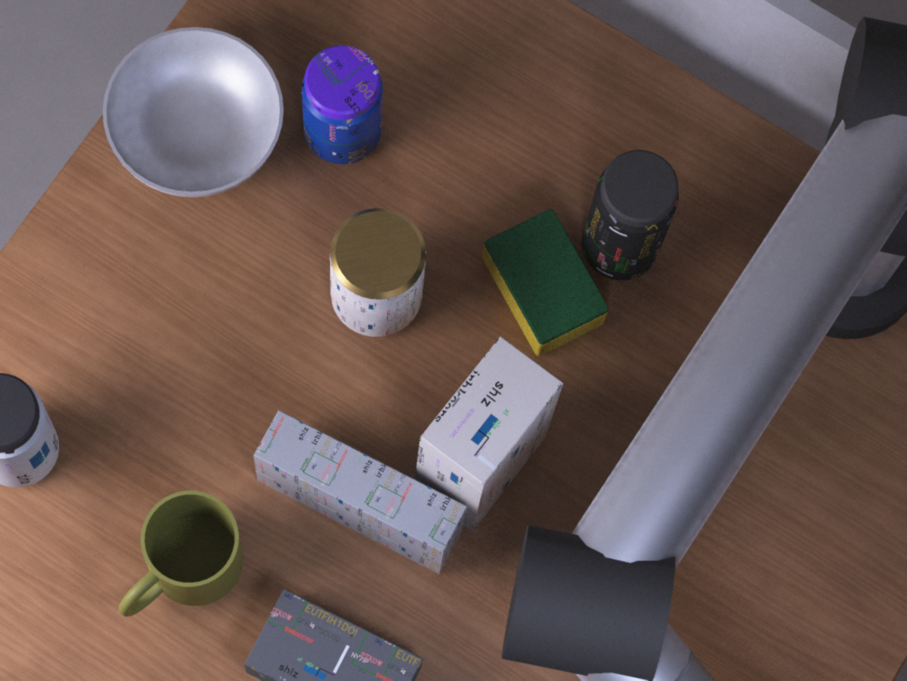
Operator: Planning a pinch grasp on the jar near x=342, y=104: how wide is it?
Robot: around 0.2 feet
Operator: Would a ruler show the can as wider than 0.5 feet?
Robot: no
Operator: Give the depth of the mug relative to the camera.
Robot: around 6.1 feet
